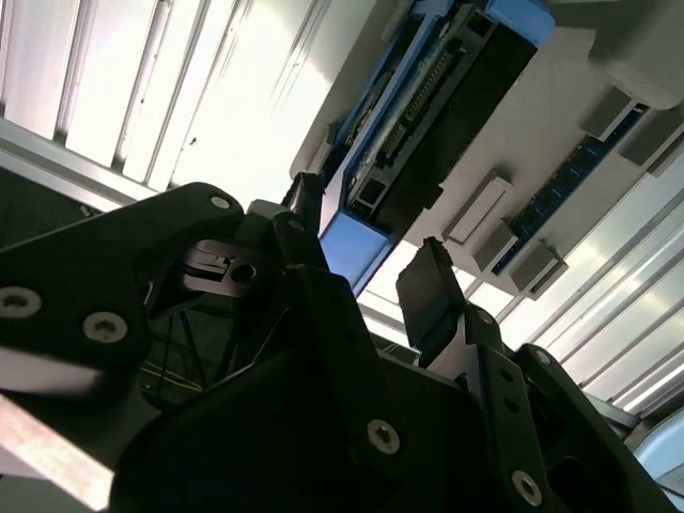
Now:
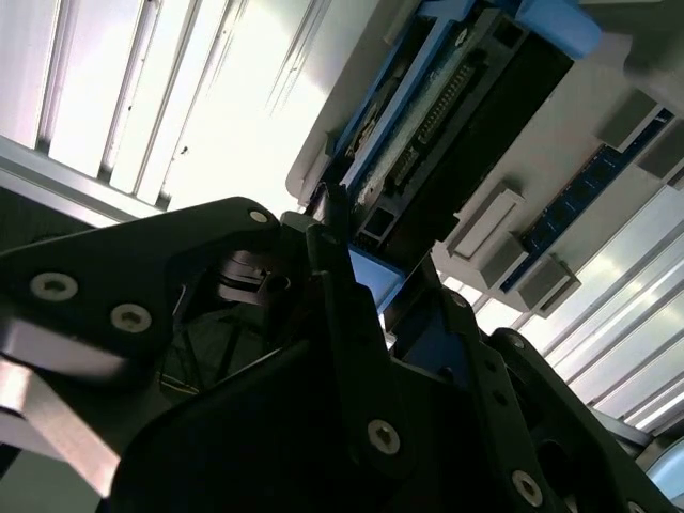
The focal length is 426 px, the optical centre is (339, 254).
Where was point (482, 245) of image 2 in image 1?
[475, 230]
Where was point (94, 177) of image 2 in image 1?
[108, 167]
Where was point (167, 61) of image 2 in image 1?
[178, 57]
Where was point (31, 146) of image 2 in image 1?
[49, 137]
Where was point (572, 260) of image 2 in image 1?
[560, 245]
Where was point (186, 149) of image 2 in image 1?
[195, 139]
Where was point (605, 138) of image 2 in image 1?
[588, 129]
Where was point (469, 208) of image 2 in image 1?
[462, 195]
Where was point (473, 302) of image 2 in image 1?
[467, 287]
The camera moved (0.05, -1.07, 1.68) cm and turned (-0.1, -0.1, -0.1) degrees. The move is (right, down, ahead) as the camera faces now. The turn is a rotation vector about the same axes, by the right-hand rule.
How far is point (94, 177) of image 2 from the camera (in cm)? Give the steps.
Match in image 1: (108, 167)
Lens distortion: small
With the camera's turn undone = (108, 167) rotated by (0.1, 0.1, 0.1) degrees = (109, 166)
Disparity in x = 109 - 94 = 15 px
Pixels from centre = 109 - 339 = -230 px
Depth = (focal length · move right - pixels from centre · move ahead) / disparity = (426 · 0.05 - (-230) · 1.68) / 15 = (21.3 - (-386.4)) / 15 = 407.7 / 15 = 27.2 cm
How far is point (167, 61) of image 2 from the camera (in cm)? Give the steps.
Match in image 1: (178, 57)
Lens distortion: small
With the camera's turn undone = (178, 57) rotated by (0.1, 0.1, 0.1) degrees = (179, 56)
Disparity in x = 179 - 167 = 12 px
Pixels from centre = 179 - 339 = -160 px
Depth = (focal length · move right - pixels from centre · move ahead) / disparity = (426 · 0.05 - (-160) · 1.68) / 12 = (21.3 - (-268.8)) / 12 = 290.1 / 12 = 24.2 cm
